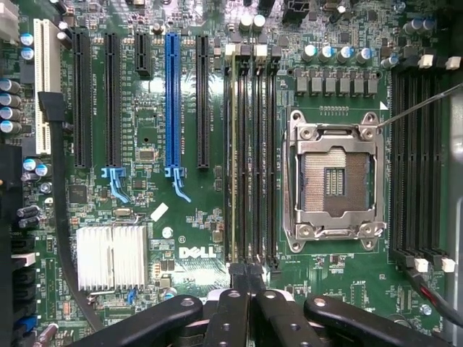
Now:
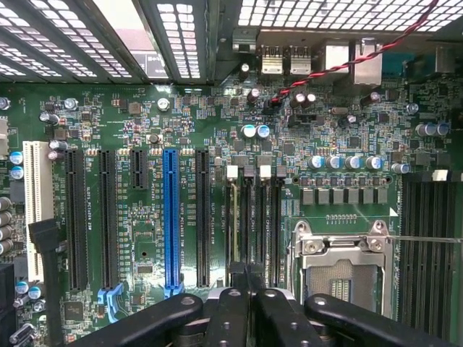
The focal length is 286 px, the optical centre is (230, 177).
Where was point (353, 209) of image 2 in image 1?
[345, 101]
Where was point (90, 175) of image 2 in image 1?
[96, 62]
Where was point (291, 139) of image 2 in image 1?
[286, 33]
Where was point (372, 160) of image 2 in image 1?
[362, 51]
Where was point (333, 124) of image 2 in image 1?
[325, 20]
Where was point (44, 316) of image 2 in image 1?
[50, 199]
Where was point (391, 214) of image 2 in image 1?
[382, 107]
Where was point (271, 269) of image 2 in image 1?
[268, 157]
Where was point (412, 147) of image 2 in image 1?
[400, 44]
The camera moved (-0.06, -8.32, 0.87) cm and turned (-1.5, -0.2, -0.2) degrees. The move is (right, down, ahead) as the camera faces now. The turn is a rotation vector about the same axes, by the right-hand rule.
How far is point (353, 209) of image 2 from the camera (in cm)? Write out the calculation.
Match in image 1: (345, 101)
Lens distortion: small
Without the rotation = (345, 101) rotated by (1.5, 0.2, 0.2) degrees = (347, 93)
Parallax in y = 93 - 209 = -116 px
Pixels from centre = 93 - 177 = -84 px
Depth = (focal length · move down - pixels from centre · move ahead) / parallax = (286 · (-8.32) - (-84) · 0.87) / (-116) = (-2379.52 - (-73.08)) / (-116) = -2306.44 / (-116) = 19.9 cm
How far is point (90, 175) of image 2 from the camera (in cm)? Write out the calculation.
Match in image 1: (96, 62)
Lens distortion: small
Without the rotation = (96, 62) rotated by (1.5, 0.2, 0.2) degrees = (96, 53)
Parallax in y = 53 - 175 = -122 px
Pixels from centre = 53 - 177 = -124 px
Depth = (focal length · move down - pixels from centre · move ahead) / parallax = (286 · (-8.32) - (-124) · 0.87) / (-122) = (-2379.52 - (-107.88)) / (-122) = -2271.64 / (-122) = 18.6 cm
